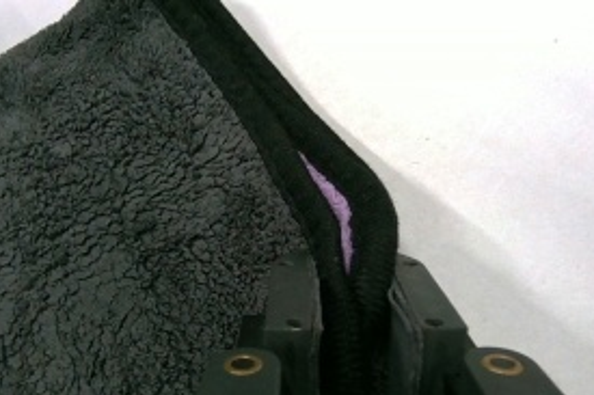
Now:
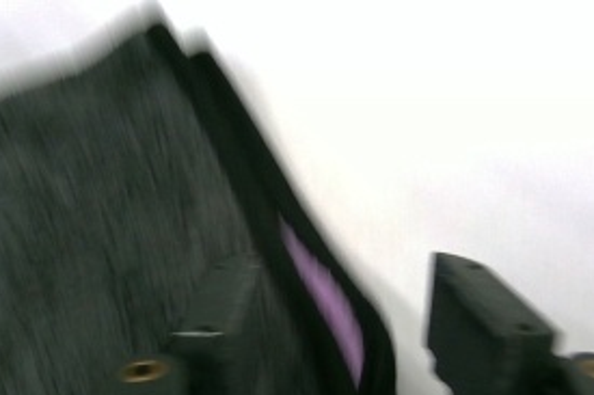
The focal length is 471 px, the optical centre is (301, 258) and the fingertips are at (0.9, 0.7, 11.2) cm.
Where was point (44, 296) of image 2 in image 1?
[60, 268]
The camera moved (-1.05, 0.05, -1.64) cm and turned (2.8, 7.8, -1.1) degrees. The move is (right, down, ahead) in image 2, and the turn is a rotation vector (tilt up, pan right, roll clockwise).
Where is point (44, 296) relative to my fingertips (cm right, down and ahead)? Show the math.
Match in image 1: (60, 268)
Lens distortion: small
Without the rotation = (60, 268) rotated by (-2.8, -7.8, 1.1) degrees = (-29, 287)
Shift in x = -29 − 44 = -73 px
Pixels from centre = -29 − 301 = -330 px
Depth = (focal length × move right − pixels from centre × move ahead) ÷ shift = (471 × (-1.05) − (-330) × (-1.64)) ÷ (-73) = (-494.55 − 541.2) ÷ (-73) = -1035.75 ÷ (-73) = 14.2 cm
Right of the camera = (x − centre x) × depth ÷ focal length = (44 − 301) × 14.2 ÷ 471 = -7.7 cm
Down from the camera = (y − centre y) × depth ÷ focal length = (296 − 258) × 14.2 ÷ 471 = 1.1 cm
From the fingertips = (right, down, depth) − fingertips = (-7.7, 1.1, 14.2) − (0.9, 0.7, 11.2) = (-8.6, 0.4, 3.0) cm
Between the fingers? no
